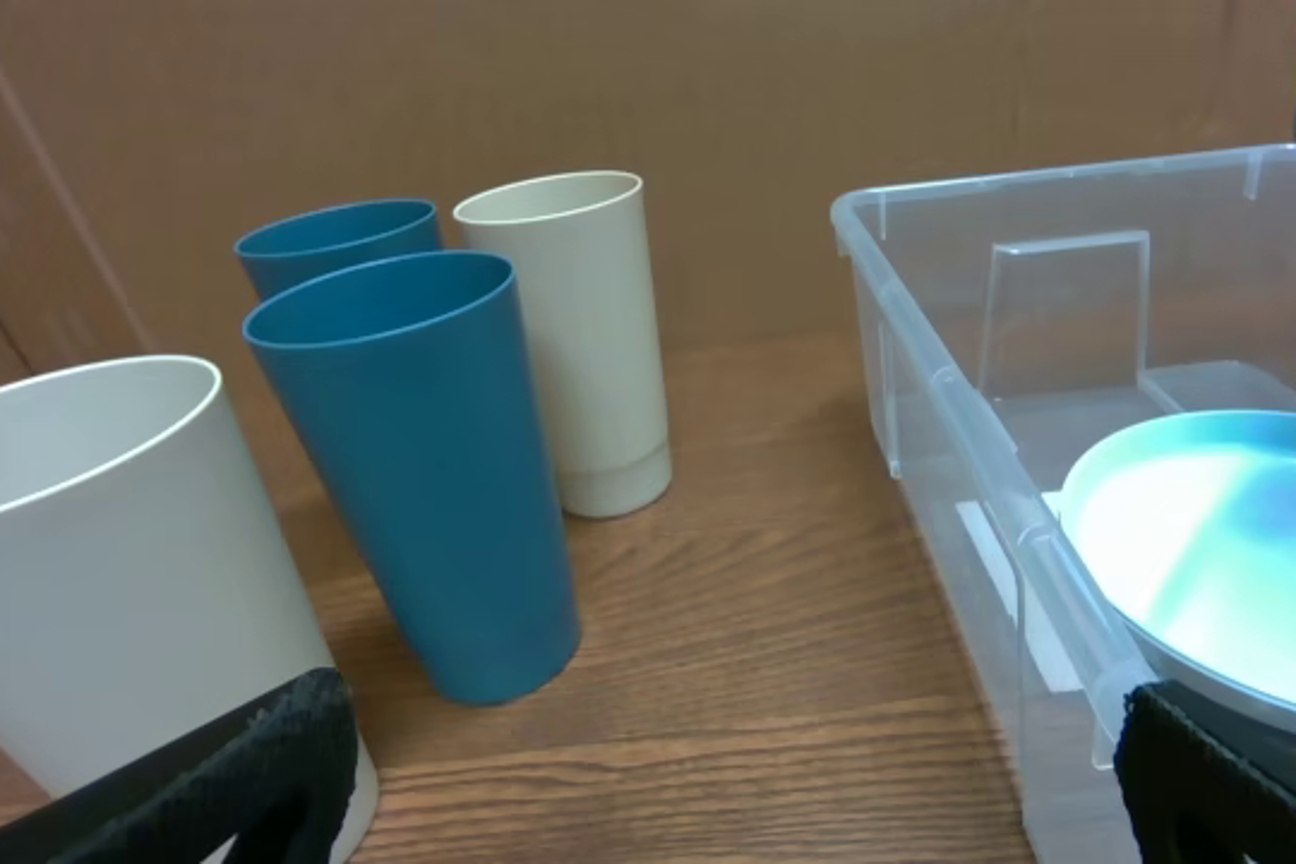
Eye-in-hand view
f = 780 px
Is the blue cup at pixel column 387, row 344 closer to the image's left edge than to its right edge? yes
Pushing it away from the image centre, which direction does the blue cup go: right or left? left
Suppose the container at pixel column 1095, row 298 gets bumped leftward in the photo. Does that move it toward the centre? yes
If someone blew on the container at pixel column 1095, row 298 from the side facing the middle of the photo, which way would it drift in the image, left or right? right
